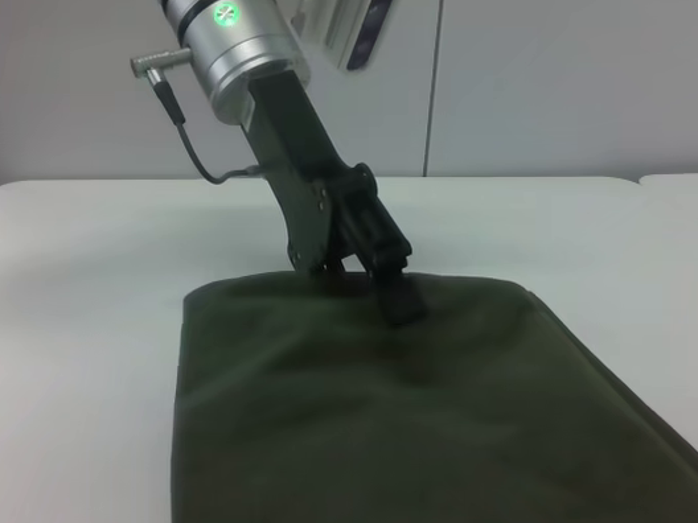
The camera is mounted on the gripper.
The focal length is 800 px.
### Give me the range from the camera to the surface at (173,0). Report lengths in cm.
Maybe 48 cm.

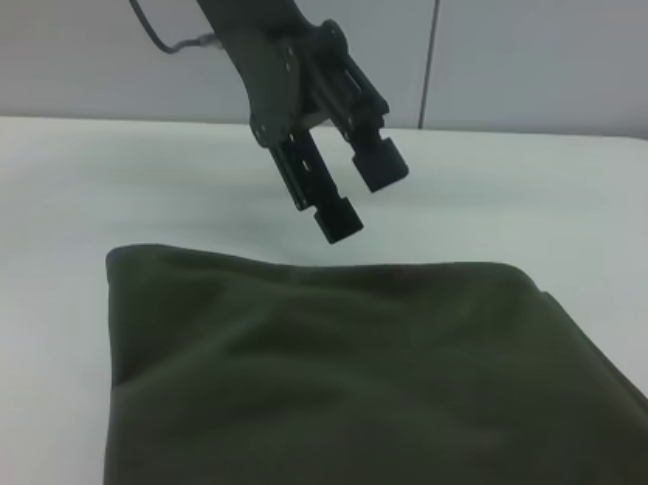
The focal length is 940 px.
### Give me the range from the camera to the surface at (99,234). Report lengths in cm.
Maybe 55 cm.

